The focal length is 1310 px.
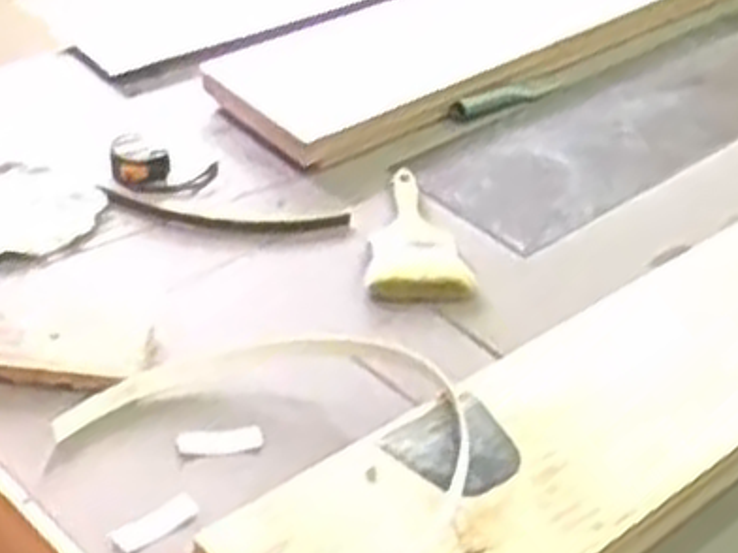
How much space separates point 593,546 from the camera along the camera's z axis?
1.085 meters

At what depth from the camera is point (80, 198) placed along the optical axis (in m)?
1.489

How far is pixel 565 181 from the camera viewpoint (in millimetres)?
1610

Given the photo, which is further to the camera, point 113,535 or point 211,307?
point 211,307

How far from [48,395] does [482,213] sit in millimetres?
563

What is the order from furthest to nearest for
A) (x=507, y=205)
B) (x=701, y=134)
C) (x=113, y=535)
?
(x=701, y=134), (x=507, y=205), (x=113, y=535)

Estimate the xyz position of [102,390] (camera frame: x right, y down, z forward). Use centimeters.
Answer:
(-24.2, 10.4, 120.3)

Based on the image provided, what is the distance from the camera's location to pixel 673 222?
156.7cm

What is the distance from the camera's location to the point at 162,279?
1.403m

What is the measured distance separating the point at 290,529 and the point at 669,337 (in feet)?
1.524

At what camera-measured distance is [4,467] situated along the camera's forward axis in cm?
117.5

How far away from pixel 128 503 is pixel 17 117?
611mm

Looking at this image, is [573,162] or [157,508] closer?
[157,508]

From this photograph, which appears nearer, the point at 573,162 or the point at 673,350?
the point at 673,350

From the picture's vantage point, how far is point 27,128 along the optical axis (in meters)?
1.562

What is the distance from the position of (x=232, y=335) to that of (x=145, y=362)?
0.092m

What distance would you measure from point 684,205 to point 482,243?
27.8cm

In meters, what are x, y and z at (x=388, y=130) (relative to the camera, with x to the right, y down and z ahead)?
(0.025, -0.183, 1.636)

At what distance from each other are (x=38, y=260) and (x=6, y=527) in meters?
0.350

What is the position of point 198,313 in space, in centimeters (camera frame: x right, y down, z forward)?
(-17.5, 3.8, 135.6)

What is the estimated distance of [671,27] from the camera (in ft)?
6.146

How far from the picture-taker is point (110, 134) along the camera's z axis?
158.4cm

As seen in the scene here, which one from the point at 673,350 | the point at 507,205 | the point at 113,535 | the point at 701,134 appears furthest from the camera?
the point at 701,134
